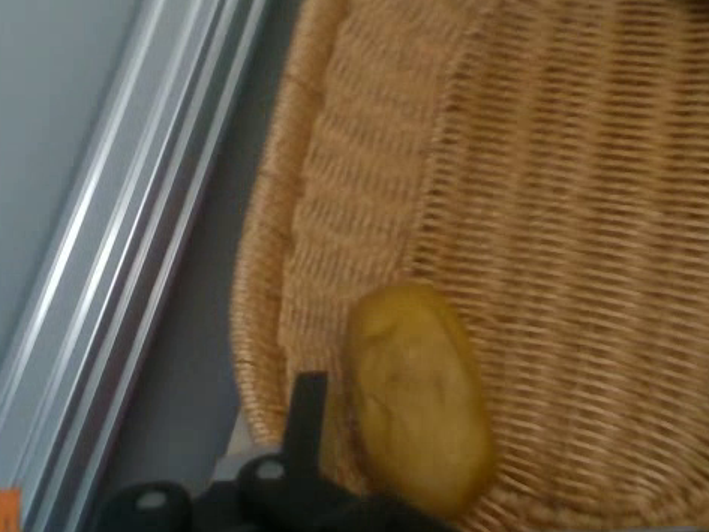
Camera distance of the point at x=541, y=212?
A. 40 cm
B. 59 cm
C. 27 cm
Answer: A
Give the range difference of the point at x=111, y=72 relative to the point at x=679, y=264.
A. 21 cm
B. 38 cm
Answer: A
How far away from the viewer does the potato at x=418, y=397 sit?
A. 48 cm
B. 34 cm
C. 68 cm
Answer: B
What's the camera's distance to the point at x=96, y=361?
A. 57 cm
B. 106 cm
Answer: A
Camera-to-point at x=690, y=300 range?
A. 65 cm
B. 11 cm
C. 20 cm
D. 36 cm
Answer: D
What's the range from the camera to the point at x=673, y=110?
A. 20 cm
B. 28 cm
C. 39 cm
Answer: C
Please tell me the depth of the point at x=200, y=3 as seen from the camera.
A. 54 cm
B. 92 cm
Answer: A
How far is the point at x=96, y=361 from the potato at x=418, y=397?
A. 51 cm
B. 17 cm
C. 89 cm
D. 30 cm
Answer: D
